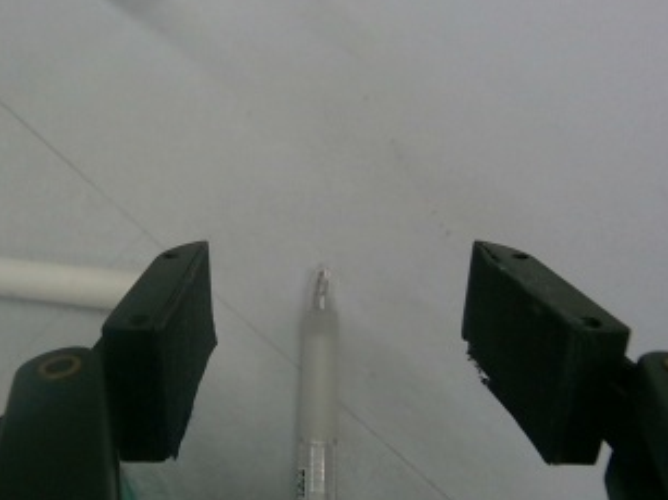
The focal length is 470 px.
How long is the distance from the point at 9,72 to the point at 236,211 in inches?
4.34

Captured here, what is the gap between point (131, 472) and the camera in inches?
5.45

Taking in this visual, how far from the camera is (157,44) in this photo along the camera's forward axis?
0.614 ft

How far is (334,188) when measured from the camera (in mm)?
175

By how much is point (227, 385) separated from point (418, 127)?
0.392ft

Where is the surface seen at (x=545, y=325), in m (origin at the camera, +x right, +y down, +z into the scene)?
(0.034, 0.012, 0.080)

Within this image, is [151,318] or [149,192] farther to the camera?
[149,192]

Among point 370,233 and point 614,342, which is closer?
point 614,342

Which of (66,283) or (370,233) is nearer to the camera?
(66,283)

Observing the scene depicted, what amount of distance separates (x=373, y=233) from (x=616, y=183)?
9.7 centimetres

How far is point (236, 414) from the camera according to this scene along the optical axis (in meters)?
0.148

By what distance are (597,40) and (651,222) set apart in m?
0.083

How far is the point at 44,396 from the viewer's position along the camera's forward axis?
60 mm

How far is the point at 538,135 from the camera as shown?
0.626ft

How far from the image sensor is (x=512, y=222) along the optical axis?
0.178 meters

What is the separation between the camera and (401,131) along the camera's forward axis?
0.185m

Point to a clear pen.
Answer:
(320, 414)

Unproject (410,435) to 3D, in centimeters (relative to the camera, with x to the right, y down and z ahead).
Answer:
(2.4, 5.9, 15.2)
